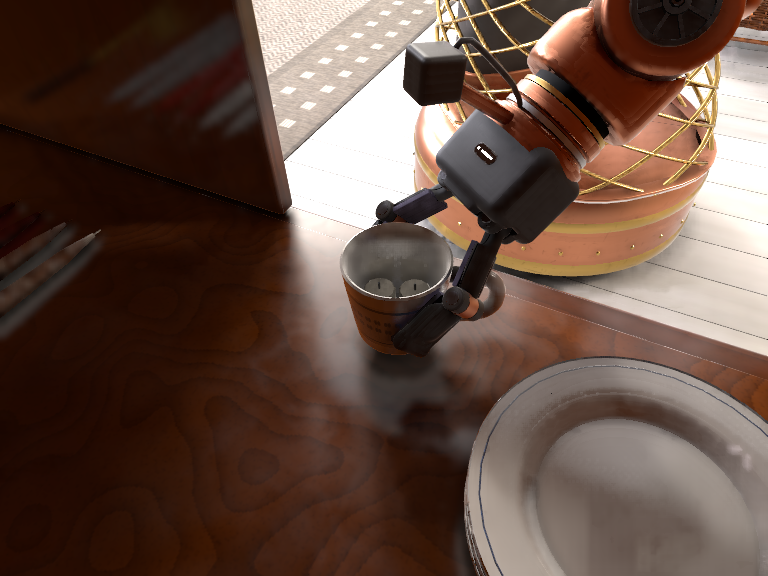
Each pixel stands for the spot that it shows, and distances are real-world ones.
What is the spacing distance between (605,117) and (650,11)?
5.3 centimetres

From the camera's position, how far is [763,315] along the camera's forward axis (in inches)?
36.88

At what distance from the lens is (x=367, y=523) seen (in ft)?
1.022

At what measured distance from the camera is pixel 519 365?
38.1cm

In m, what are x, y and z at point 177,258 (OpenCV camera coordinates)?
(-0.177, -0.025, 0.469)

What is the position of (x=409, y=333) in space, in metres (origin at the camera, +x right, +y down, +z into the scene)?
(0.015, 0.028, 0.331)

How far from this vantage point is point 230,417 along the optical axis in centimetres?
36.1

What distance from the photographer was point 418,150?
105.8cm

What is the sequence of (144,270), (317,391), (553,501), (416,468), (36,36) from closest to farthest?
(553,501) → (416,468) → (317,391) → (144,270) → (36,36)

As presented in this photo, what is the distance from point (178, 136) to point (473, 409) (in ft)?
1.157

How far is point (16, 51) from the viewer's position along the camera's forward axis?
0.521 m

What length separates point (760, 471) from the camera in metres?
0.283

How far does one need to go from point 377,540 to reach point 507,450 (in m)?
0.089

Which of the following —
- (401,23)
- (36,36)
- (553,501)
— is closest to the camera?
(553,501)

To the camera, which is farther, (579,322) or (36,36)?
(36,36)

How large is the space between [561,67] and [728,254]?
93.6 cm

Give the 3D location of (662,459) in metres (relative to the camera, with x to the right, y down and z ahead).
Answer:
(0.152, 0.094, 0.299)

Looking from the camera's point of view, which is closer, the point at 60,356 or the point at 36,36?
the point at 60,356

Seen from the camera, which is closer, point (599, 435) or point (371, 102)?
point (599, 435)

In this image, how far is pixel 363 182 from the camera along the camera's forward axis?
1.240 m

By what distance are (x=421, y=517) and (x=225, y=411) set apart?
0.146 m

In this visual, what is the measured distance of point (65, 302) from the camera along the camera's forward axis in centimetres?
43.8

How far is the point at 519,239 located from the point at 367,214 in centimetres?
84.7
